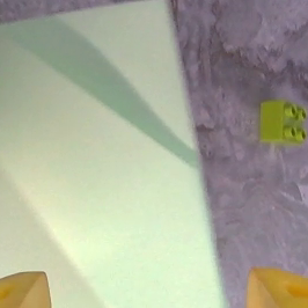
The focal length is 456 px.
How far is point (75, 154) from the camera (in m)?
0.154
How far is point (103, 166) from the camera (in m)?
0.153
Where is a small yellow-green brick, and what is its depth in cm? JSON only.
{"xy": [285, 122], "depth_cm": 34.0}
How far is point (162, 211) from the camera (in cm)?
15.4
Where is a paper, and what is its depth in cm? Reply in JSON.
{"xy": [75, 192], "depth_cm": 15.4}
